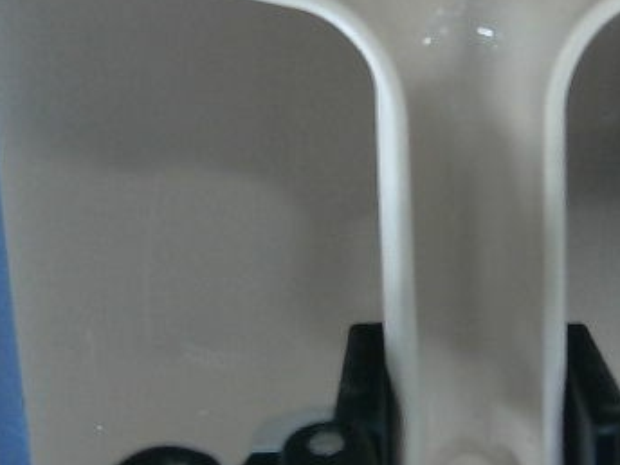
- Work out how far the surface at (244, 337) is from the surface at (372, 404).
- 105 millimeters.
- Work out how far the surface at (440, 175) is from the surface at (98, 78).
- 98 millimeters.
- Work out how far the surface at (238, 146) is from the surface at (350, 273).
- 44 millimeters.
- Find the distance between the surface at (440, 175) and the camera.
- 144 millimeters.
